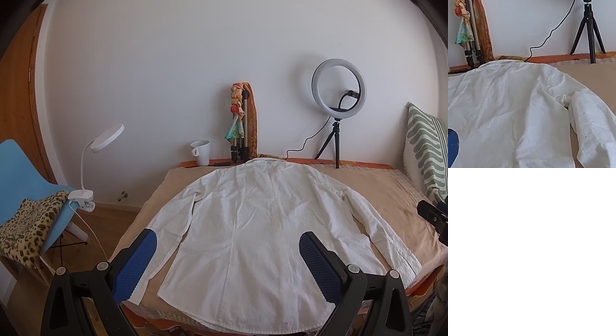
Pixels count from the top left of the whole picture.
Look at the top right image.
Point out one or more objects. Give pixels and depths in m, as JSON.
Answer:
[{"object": "shirt", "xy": [499, 135], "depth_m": 0.397}]

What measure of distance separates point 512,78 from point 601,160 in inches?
15.04

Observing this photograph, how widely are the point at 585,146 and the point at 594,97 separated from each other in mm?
147

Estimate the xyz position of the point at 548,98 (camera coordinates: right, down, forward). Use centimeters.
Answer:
(3.8, 3.2, 45.6)

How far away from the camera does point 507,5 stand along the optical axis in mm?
670

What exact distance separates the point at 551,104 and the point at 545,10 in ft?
1.25

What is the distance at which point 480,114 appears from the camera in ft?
1.52

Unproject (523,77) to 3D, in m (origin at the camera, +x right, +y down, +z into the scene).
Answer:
(-0.025, -0.020, 0.596)

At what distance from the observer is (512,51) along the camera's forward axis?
0.76m

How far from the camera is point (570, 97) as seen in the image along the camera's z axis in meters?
0.45

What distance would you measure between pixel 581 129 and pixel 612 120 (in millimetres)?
77

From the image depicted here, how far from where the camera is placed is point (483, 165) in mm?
331

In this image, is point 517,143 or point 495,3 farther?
point 495,3

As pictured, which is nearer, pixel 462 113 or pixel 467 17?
pixel 462 113

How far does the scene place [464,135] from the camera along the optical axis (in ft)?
1.33

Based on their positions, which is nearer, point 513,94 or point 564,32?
point 513,94

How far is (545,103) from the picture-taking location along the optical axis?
0.45 m

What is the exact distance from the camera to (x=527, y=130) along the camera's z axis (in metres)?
0.38
